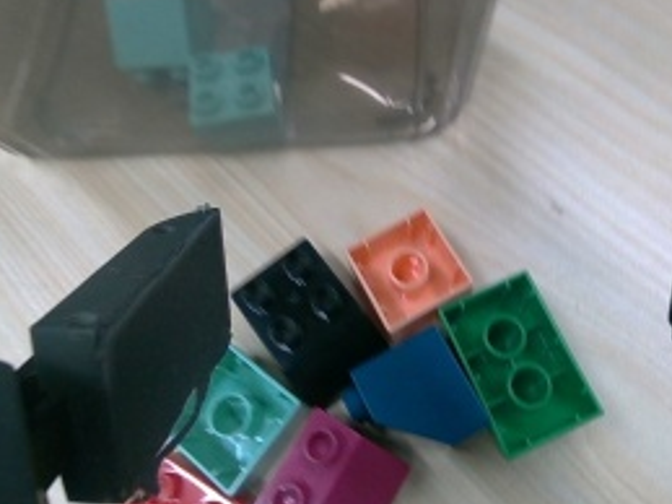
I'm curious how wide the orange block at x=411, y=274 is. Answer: Around 0.031 meters
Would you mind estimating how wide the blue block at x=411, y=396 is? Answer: Around 0.028 meters
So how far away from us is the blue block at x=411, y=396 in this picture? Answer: Around 0.163 meters
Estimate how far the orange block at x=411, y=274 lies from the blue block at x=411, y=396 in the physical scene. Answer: Around 0.041 meters
